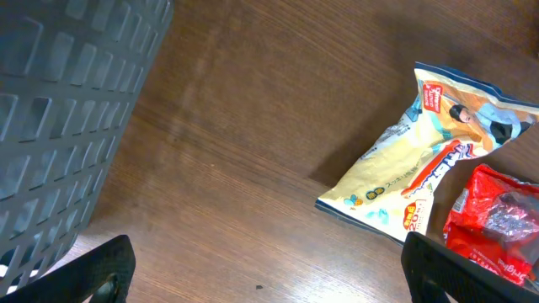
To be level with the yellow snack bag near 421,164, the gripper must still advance 167 millimeters.
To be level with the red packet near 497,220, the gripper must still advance 163 millimeters.
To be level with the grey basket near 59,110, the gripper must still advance 87 millimeters.
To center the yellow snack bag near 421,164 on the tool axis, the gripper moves 151 millimeters to the right and 58 millimeters down.
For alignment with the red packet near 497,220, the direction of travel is right.
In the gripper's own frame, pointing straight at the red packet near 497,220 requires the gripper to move down.
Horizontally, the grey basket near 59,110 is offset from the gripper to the left.
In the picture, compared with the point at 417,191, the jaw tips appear lower.
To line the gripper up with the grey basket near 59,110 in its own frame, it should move 127 millimeters to the left and 23 millimeters up.
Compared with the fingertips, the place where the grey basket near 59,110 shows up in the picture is higher.
